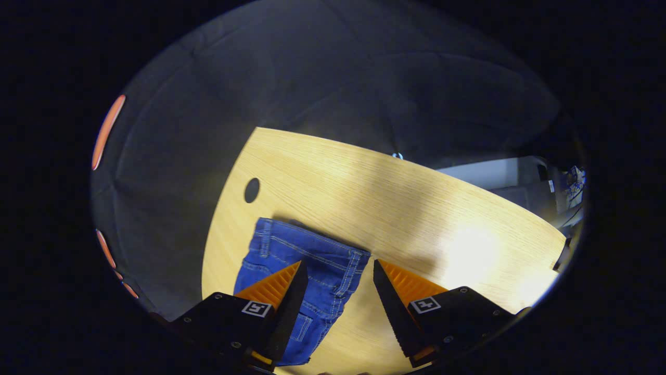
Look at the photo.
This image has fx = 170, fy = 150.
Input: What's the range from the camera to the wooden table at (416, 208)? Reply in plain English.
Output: Approximately 0.160 m.
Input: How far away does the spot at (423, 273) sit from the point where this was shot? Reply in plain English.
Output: 0.135 m.
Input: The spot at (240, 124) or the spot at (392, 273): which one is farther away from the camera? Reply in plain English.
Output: That's the spot at (240, 124).
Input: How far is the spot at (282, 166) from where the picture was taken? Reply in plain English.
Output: It's about 0.280 m away.
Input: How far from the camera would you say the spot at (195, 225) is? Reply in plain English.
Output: It's 0.325 m away.
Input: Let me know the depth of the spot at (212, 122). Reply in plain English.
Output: 0.278 m from the camera.
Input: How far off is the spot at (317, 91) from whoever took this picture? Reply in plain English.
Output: Depth: 0.408 m.
